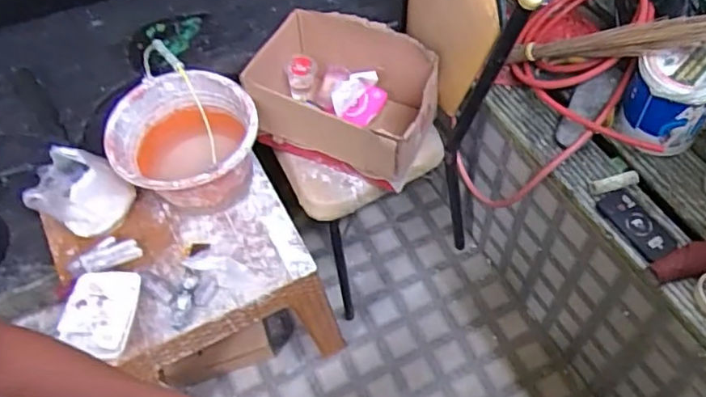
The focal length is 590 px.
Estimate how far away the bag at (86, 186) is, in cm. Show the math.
Edge pixels: (39, 168), (125, 217)
Physical span ≈ 18.6 cm
Apparent span = √((125 - 39)² + (217 - 168)²) = 99 px
Depth = focal length · physical span / apparent span = 590 · 18.6 / 99 = 110.8 cm
